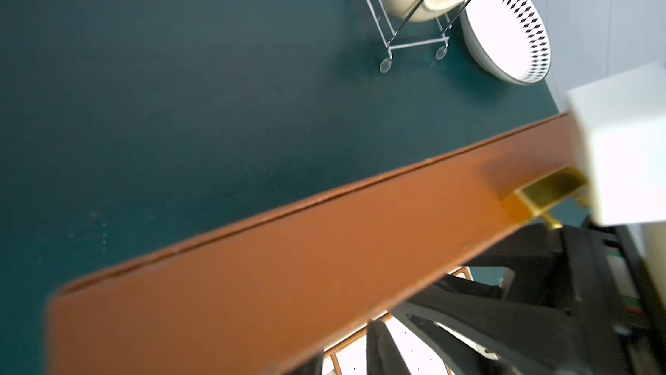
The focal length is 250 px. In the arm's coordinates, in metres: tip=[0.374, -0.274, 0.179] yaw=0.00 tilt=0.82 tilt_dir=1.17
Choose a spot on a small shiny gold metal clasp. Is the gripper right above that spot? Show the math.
Small shiny gold metal clasp: pixel (529, 202)
Where the gripper would land: (281, 292)
Offset right in the image ≈ 0.035 m
Offset up in the image ≈ 0.040 m
Image right, in the arm's axes = (cos(yaw), sin(yaw)) = (cos(0.00), sin(0.00)) = (1.000, 0.000)
Image up, in the arm's axes = (-sin(yaw), cos(yaw)) = (0.000, 1.000)
Move = offset right · image right + offset up · image up = 0.035 · (1.000, 0.000) + 0.040 · (0.000, 1.000) = (0.035, 0.040) m
New position = tip + move = (0.374, -0.274) + (0.035, 0.040) = (0.409, -0.234) m
Length of the move = √(0.035² + 0.040²) = 0.053 m
Lined up (within 0.02 m)? 0.053 ≥ 0.02, so no
